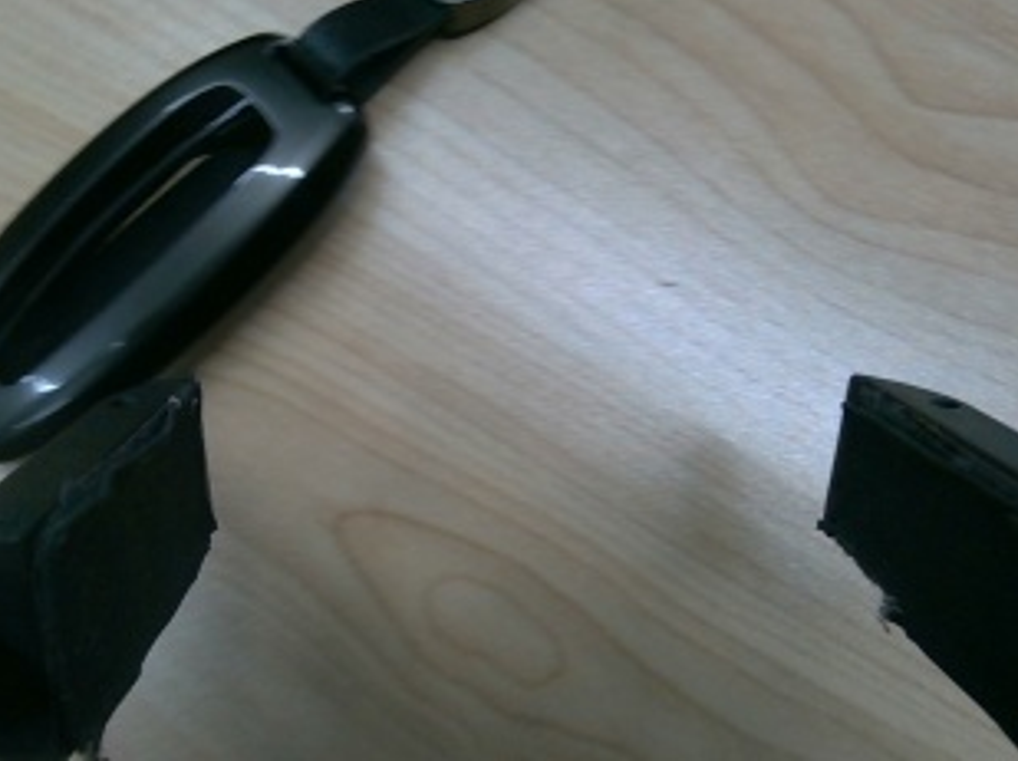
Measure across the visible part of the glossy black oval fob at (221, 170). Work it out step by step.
Actual size ≈ 3.5 cm
Opposite edges: (147, 96), (293, 242)
Size in the image = √((293 - 147)² + (242 - 96)²) = 206 px
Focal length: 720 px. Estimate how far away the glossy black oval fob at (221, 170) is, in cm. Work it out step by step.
Distance from the camera = focal length · actual size / size in the image = 720 · 3.5 / 206 = 12.2 cm
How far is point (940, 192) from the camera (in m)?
0.127
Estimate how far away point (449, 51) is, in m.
0.138
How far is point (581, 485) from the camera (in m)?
0.125
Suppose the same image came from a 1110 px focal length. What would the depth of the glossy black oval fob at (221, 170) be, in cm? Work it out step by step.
Distance from the camera = focal length · actual size / size in the image = 1110 · 3.5 / 206 = 18.9 cm
